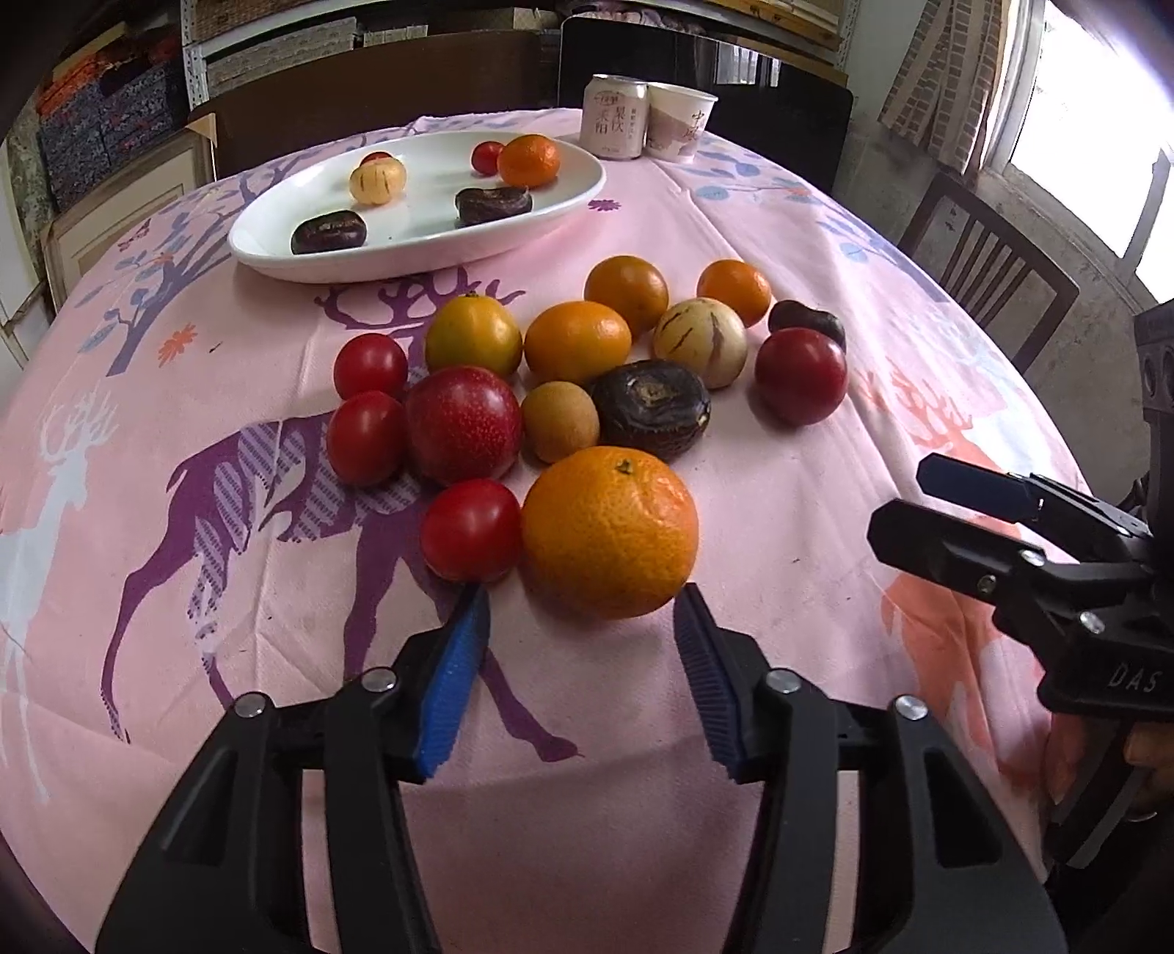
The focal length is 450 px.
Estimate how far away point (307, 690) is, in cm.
10.4
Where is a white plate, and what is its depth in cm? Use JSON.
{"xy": [430, 246], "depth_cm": 17.4}
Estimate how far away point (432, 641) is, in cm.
9.1
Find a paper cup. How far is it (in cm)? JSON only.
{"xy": [679, 111], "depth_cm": 32.1}
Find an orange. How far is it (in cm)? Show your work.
Pixel: (609, 521)
Edge pixels: (522, 532), (698, 532)
Apparent span = 698 - 522 = 176 px
Actual span: about 4.3 cm
Depth = focal length * actual span / apparent span = 450 * 4.3 / 176 = 11.0 cm
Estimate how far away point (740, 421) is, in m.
0.175
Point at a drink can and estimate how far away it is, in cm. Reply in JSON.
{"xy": [613, 127], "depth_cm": 33.2}
